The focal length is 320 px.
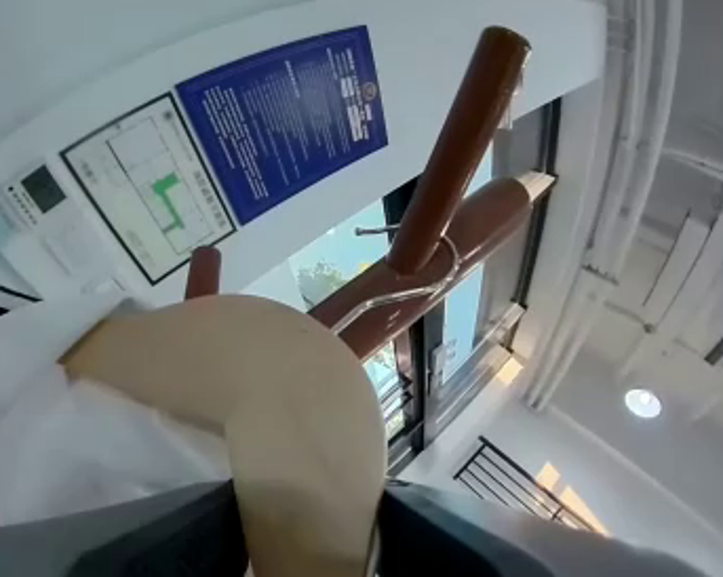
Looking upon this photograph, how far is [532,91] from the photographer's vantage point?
121.6 centimetres

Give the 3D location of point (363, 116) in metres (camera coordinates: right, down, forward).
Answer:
(0.012, -0.407, 0.719)

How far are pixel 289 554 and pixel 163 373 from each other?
69 mm

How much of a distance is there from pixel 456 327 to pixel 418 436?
1.56m

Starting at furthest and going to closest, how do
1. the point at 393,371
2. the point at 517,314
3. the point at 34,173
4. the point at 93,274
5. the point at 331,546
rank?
the point at 517,314, the point at 393,371, the point at 93,274, the point at 34,173, the point at 331,546

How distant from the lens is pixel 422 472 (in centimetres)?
410.4

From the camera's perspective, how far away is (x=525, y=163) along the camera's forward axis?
2.54 metres

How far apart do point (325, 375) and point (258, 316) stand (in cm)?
2.8

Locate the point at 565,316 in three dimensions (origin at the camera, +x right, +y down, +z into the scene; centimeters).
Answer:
(258.8, 31.7, 374.8)

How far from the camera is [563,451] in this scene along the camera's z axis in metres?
4.46

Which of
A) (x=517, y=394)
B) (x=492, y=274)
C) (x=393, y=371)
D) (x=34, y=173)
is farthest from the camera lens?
(x=517, y=394)

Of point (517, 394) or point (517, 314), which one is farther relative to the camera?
point (517, 394)

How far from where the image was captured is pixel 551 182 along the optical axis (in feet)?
8.46

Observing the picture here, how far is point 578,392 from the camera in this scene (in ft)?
15.05

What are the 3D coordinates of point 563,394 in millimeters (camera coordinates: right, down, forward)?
(3435, 1702, 4815)

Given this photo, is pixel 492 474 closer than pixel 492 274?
No

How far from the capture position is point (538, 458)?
450.9 cm

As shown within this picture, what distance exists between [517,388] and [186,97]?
18.569ft

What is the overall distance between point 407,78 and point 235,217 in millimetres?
565

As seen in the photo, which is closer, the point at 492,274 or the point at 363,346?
the point at 363,346

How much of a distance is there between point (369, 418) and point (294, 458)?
2.6 centimetres

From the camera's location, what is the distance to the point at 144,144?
1.449 feet

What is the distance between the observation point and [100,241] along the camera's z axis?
1.474 ft
